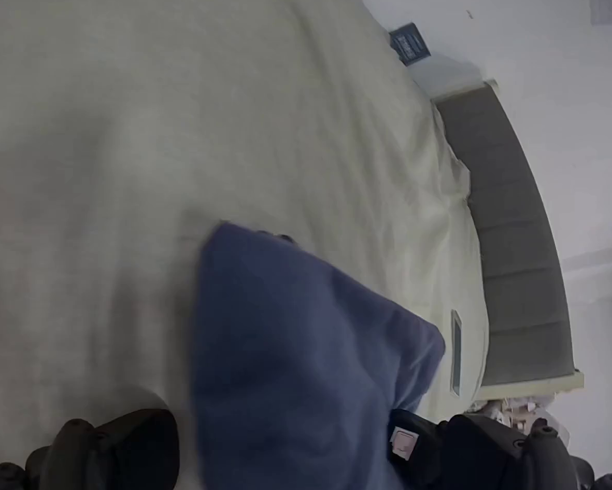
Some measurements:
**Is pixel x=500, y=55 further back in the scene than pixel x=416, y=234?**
yep

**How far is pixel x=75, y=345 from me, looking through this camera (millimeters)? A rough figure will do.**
approx. 67 millimetres

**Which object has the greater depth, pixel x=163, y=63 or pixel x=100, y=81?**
pixel x=163, y=63

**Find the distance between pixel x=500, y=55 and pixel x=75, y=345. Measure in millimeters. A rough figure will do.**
approx. 1467 millimetres

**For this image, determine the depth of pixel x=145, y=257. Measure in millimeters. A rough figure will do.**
approx. 94 millimetres

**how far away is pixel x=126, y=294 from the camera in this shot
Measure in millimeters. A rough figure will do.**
approx. 85 millimetres

